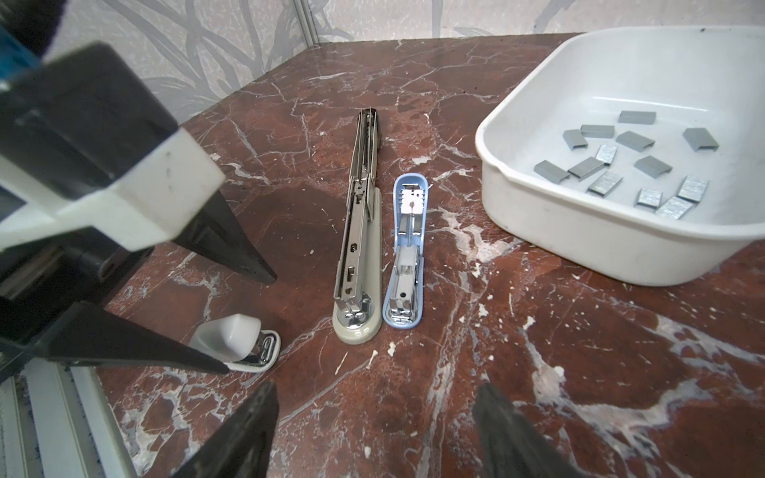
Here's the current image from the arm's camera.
In the image, the sideways direction away from the staples for the gripper is left.
the on-screen vertical direction for getting the white tub at (580, 240) to the staples is up
the depth move for the staples to reach the white tub at (580, 240), relative to the camera, is closer
Compared with the white tub at (580, 240), the jaws are further to the left in the image.
